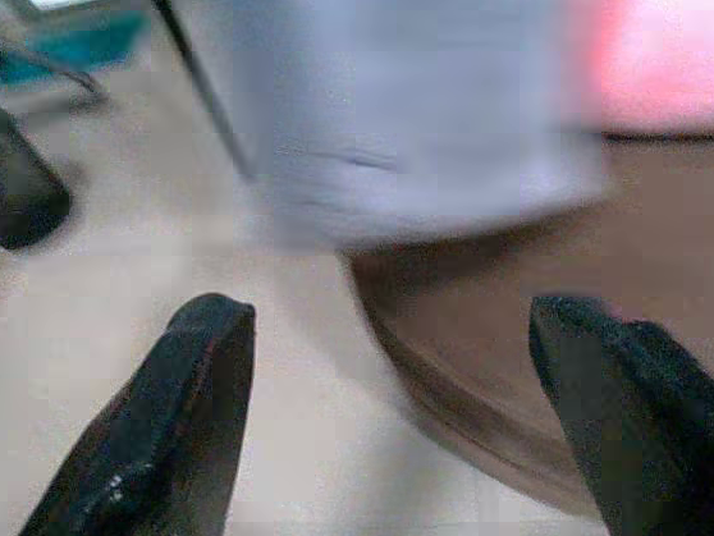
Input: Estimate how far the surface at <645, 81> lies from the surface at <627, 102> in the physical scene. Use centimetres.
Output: Straight line: 2.1 centimetres.
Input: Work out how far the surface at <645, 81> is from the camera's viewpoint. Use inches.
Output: Estimated at 16.9 inches.
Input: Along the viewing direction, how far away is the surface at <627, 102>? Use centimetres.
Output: Around 43.4 centimetres.
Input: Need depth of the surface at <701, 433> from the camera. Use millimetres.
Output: About 62 millimetres.
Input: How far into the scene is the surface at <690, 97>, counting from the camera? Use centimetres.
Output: Depth: 42.2 centimetres.
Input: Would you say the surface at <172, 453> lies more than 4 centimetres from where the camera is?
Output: Yes.
